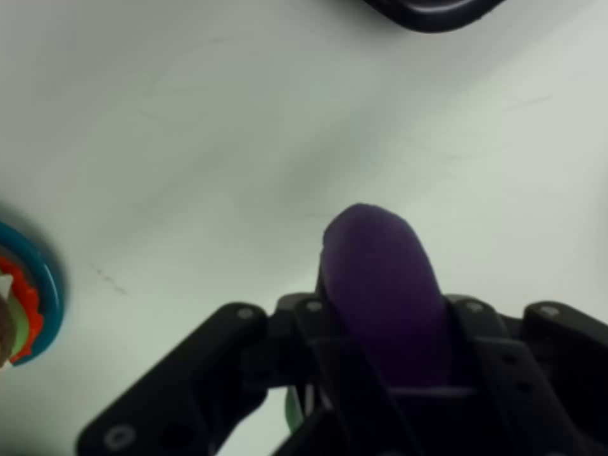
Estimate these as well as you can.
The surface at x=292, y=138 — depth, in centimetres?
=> Roughly 24.1 cm.
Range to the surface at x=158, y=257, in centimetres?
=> The surface at x=158, y=257 sits about 25.5 cm away.
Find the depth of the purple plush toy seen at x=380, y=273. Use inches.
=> Somewhere near 5.4 in.
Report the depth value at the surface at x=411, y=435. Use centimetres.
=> Depth: 7.6 cm.
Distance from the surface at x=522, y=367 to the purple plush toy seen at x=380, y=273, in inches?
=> It's about 1.8 in.
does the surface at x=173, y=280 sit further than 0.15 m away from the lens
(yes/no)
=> Yes
